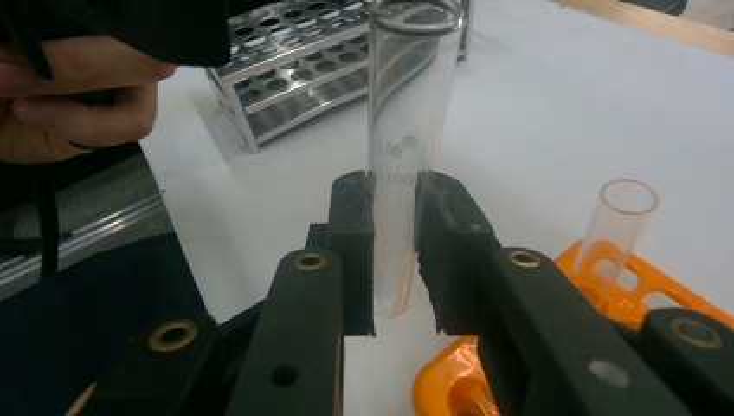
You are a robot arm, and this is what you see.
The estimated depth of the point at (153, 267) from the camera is 31 cm.
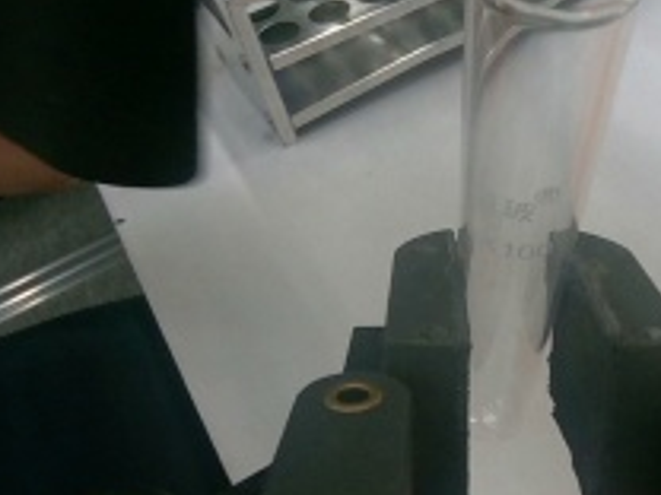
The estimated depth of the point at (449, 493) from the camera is 8 cm.
